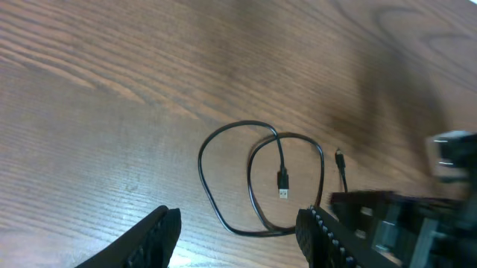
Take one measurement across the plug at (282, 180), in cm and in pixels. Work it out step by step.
True span ≈ 4.6 cm
Endpoints: (282, 167), (283, 198)
Span in pixels = √((283 − 282)² + (198 − 167)²) = 31 px
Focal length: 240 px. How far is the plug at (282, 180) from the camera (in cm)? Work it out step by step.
Distance = focal length × true span ÷ span in pixels = 240 × 4.6 ÷ 31 = 35.6 cm
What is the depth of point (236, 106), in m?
0.34
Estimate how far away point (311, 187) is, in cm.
36.2
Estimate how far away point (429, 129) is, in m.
0.41
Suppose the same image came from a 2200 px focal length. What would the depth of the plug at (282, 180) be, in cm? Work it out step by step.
Distance = focal length × true span ÷ span in pixels = 2200 × 4.6 ÷ 31 = 326.5 cm
